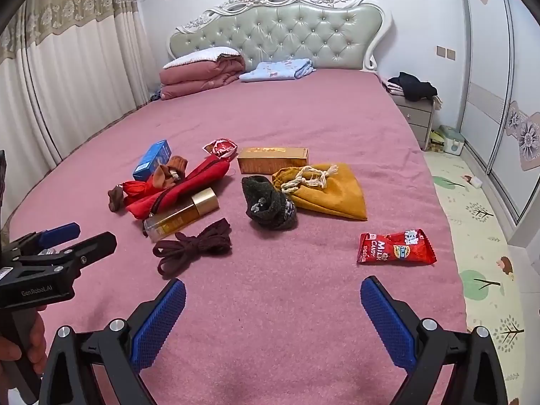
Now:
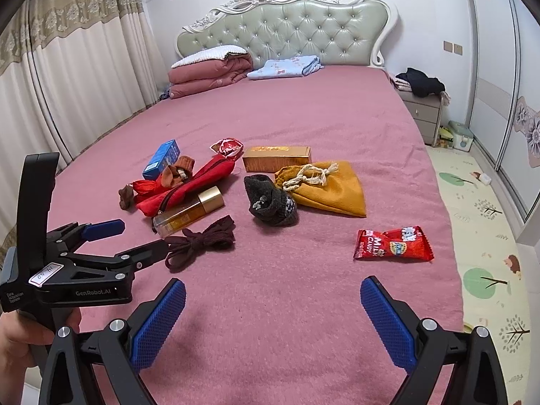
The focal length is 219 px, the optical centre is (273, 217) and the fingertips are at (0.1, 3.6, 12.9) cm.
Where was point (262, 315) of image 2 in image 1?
[265, 324]
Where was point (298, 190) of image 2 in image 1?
[297, 193]
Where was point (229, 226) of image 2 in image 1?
[225, 229]
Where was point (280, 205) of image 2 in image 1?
[279, 208]
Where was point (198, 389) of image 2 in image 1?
out of view
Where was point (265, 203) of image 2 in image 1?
[264, 205]
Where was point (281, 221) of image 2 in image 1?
[281, 224]
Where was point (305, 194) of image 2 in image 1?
[304, 196]
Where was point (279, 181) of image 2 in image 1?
[277, 182]
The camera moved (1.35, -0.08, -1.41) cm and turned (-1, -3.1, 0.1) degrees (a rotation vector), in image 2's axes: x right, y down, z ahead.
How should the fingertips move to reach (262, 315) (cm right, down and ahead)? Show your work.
Same point in image 1: (265, 324)
Lens distortion: small
With the camera's turn undone = (265, 324) rotated by (1, 3.1, -0.1) degrees = (277, 319)
Disparity in x = 277 − 262 = 15 px
Pixels from centre = 277 − 273 = 4 px
Depth = (focal length × move right − pixels from centre × move ahead) / disparity = (219 × 1.35 − 4 × (-1.41)) / 15 = (295.65 − (-5.64)) / 15 = 301.29 / 15 = 20.1 cm
Right of the camera ≈ -1.0 cm
Down from the camera ≈ 9.7 cm
Offset = (right, down, depth) − fingertips = (-1.0, 9.7, 20.1) − (0.1, 3.6, 12.9) = (-1.1, 6.1, 7.2) cm
Would the fingertips close on that exact spot? no
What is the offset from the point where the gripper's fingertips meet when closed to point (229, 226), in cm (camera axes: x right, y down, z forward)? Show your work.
Same point in image 1: (225, 229)
Lens distortion: small
With the camera's turn undone = (225, 229) rotated by (1, 3.1, -0.1) degrees = (237, 225)
Disparity in x = 237 − 229 = 8 px, too small to triangulate
Estimated depth ≈ 30.4 cm
Right of the camera = (x − centre x) × depth / focal length = (229 − 273) × 30.4 / 219 = -6.1 cm
Down from the camera = (y − centre y) × depth / focal length = (226 − 217) × 30.4 / 219 = 1.2 cm
Offset = (right, down, depth) − fingertips = (-6.1, 1.2, 30.4) − (0.1, 3.6, 12.9) = (-6.2, -2.4, 17.5) cm
Would the fingertips close on that exact spot? no
